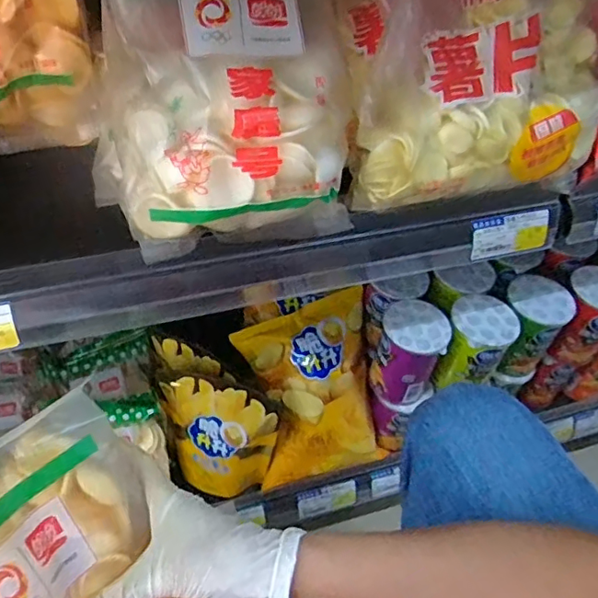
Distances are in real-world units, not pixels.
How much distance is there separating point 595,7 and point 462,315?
0.313 m

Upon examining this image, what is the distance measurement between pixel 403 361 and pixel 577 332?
0.221m

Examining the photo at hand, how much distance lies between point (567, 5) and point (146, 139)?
322mm

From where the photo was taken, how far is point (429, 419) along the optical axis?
0.473 m

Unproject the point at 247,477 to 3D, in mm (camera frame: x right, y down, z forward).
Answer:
(-63, 211, 674)

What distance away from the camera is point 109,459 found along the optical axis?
38.3 cm

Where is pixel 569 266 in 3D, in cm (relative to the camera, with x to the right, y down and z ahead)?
(31.5, -4.1, 66.8)

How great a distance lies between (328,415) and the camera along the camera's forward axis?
635mm

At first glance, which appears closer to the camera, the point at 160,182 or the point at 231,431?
the point at 160,182

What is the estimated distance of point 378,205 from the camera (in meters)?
0.443

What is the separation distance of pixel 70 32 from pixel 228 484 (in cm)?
50.8

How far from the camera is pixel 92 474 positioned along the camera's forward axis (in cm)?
37.1

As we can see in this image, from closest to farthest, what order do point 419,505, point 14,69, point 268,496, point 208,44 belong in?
point 208,44, point 14,69, point 419,505, point 268,496

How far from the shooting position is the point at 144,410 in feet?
1.902

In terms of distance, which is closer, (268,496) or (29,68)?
(29,68)

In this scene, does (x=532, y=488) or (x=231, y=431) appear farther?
(x=231, y=431)

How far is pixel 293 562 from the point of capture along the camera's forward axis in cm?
36.2

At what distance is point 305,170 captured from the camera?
376mm

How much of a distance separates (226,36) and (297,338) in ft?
1.209

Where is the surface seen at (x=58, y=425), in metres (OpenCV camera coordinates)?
(-0.161, 0.084, 0.362)

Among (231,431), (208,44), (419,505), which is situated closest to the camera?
(208,44)

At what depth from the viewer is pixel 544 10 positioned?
0.399 meters

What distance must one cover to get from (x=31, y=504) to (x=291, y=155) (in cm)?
27.7
